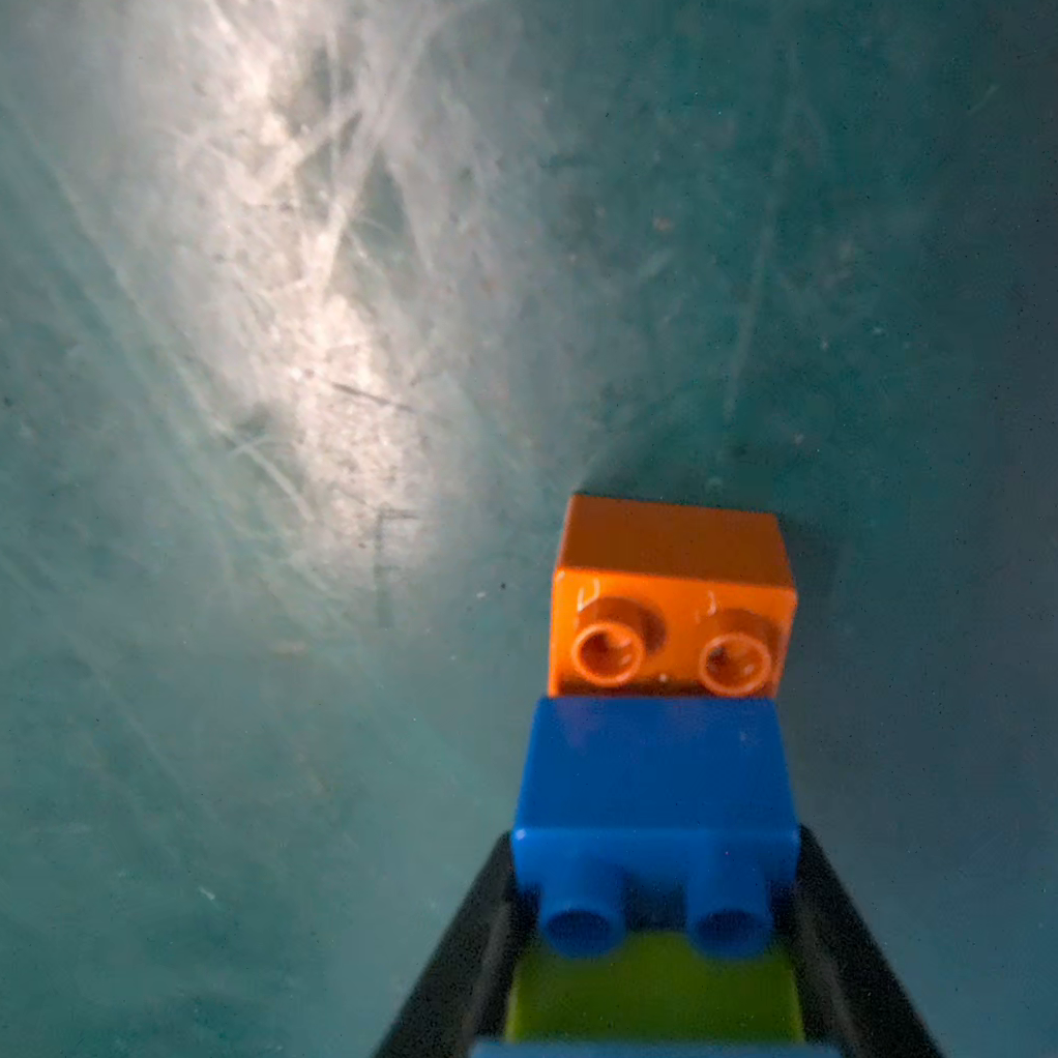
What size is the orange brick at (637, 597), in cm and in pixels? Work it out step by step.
Physical size ≈ 3.1 cm
Edge pixels: (552, 594), (795, 605)
Size in the image = √((795 - 552)² + (605 - 594)²) = 243 px
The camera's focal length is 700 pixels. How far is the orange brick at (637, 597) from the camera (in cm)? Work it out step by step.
Distance = focal length × physical size / size in the image = 700 × 3.1 / 243 = 8.9 cm
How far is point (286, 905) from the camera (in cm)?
14.7
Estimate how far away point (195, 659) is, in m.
0.120
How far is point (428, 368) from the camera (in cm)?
9.8
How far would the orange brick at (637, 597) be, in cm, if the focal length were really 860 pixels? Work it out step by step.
Distance = focal length × physical size / size in the image = 860 × 3.1 / 243 = 11.0 cm
